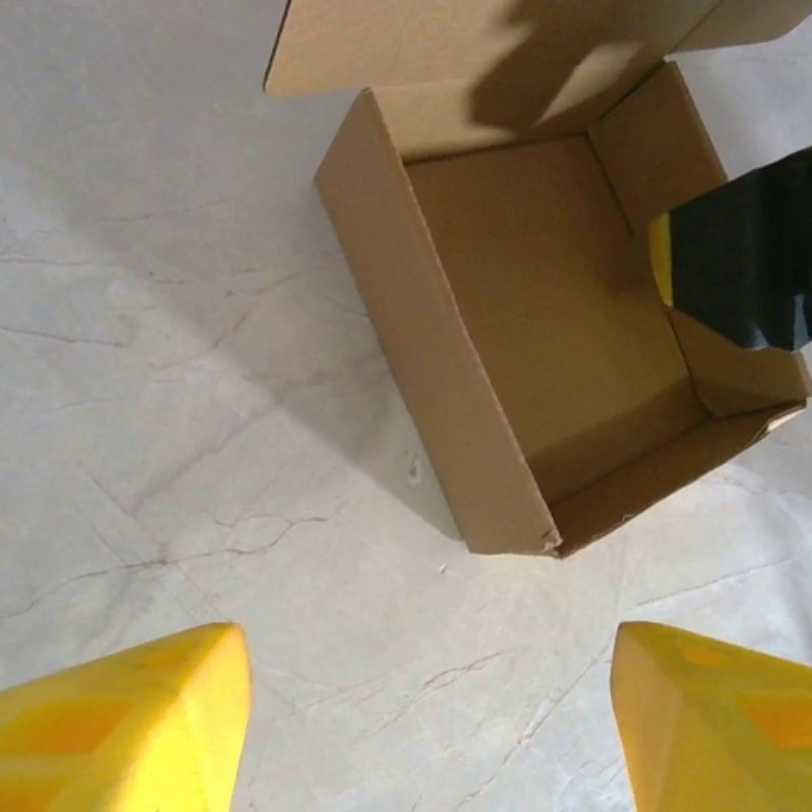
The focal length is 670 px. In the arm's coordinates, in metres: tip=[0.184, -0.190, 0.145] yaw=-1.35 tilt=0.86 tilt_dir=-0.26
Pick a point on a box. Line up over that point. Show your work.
Box: at (520, 134)
Spot straight below the gripper: (229, 630)
Gap right in the picture ≈ 0.101 m
Gap up in the picture ≈ 0.200 m
Picture right, in the arm's axes = (cos(yaw), sin(yaw)) = (cos(-1.35), sin(-1.35)) = (0.219, -0.976)
Picture up, in the arm's axes = (-sin(yaw), cos(yaw)) = (0.976, 0.219)
Move = gap right * picture right + gap up * picture up = 0.101 * (0.219, -0.976) + 0.200 * (0.976, 0.219) = (0.217, -0.055) m
Target = tip + move = (0.184, -0.190) + (0.217, -0.055) = (0.401, -0.245) m
Length of the move = sqrt(0.217^2 + (-0.055)^2) = 0.224 m
Lined up already (within 0.02 m)? 0.224 >= 0.02, so no
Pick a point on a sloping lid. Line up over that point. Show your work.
Sloping lid: at (342, 43)
Spot straight below the gripper: (229, 630)
Gap right in the picture ≈ -0.003 m
Gap up in the picture ≈ 0.142 m
Picture right, in the arm's axes = (cos(yaw), sin(yaw)) = (cos(-1.35), sin(-1.35)) = (0.219, -0.976)
Picture up, in the arm's axes = (-sin(yaw), cos(yaw)) = (0.976, 0.219)
Move = gap right * picture right + gap up * picture up = -0.003 * (0.219, -0.976) + 0.142 * (0.976, 0.219) = (0.138, 0.034) m
Target = tip + move = (0.184, -0.190) + (0.138, 0.034) = (0.322, -0.156) m
Length of the move = sqrt(0.138^2 + 0.034^2) = 0.142 m
Lined up already (within 0.02 m)? 0.142 >= 0.02, so no
